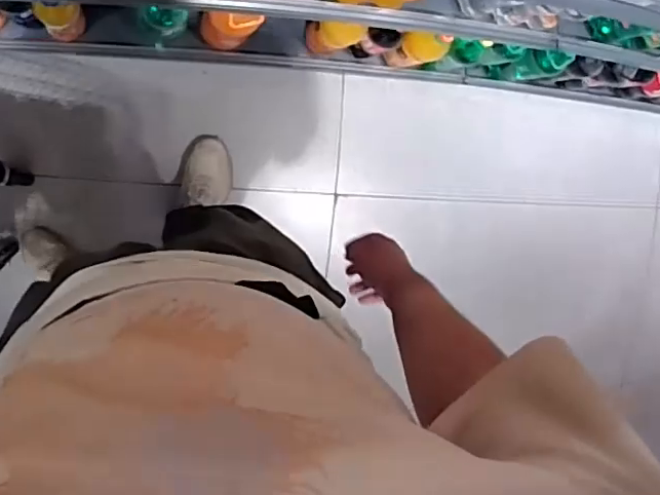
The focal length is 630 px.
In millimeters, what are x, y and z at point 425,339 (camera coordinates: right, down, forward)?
(102, 94, 645)

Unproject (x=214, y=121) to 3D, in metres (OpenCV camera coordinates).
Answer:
(-0.272, -0.297, 1.457)

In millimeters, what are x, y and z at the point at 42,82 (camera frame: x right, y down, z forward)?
(-636, -369, 1275)

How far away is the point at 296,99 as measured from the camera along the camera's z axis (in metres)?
1.52

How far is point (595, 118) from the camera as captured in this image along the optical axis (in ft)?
5.68

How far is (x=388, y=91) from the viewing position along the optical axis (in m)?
1.55

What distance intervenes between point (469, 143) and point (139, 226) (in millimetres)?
883

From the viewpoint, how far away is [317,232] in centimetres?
157.3

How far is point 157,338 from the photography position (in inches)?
14.52

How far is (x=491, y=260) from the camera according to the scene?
167.2 cm

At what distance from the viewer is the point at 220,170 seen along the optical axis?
1.42 m

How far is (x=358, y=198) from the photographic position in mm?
1621

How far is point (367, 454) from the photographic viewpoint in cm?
28.9
